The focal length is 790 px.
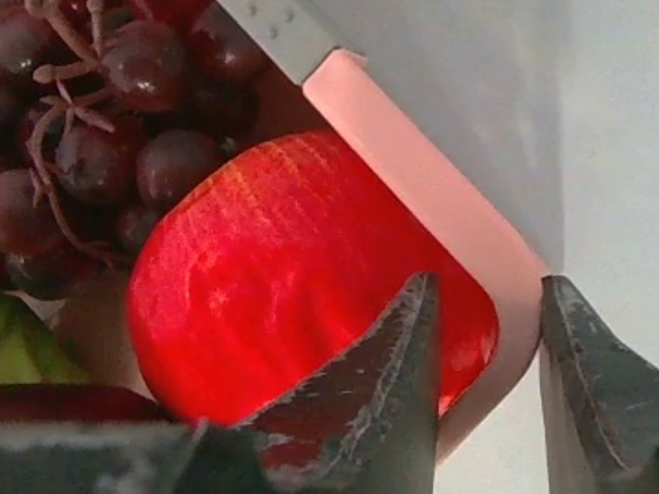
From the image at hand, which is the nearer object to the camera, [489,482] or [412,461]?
[412,461]

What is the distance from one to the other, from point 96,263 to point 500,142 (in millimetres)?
106

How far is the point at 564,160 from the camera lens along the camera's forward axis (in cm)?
20.6

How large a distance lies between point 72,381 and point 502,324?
0.447 feet

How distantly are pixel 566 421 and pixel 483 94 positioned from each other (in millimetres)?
132

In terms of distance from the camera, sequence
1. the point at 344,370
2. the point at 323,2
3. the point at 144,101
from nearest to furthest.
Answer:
the point at 344,370
the point at 144,101
the point at 323,2

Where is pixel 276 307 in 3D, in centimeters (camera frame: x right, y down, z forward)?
(-0.9, 1.1, 15.4)

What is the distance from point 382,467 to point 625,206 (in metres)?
0.145

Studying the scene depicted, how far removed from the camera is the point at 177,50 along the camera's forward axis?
6.98 inches

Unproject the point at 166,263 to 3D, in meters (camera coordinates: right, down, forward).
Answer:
(-0.031, 0.003, 0.166)

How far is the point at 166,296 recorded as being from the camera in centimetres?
16.6

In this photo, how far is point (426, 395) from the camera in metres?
0.115

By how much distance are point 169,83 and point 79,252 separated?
4.5 cm

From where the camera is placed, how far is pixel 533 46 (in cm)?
20.9

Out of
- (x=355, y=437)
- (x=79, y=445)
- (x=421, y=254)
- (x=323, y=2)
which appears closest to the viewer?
(x=79, y=445)

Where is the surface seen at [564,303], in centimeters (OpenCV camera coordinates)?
(3.6, 0.9, 11.9)

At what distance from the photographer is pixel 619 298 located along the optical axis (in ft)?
0.655

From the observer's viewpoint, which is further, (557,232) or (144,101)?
(557,232)

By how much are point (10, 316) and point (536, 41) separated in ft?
0.505

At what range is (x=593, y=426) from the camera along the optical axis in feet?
0.255

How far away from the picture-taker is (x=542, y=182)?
0.684ft

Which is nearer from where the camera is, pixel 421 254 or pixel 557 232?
pixel 421 254

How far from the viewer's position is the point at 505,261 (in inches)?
4.92
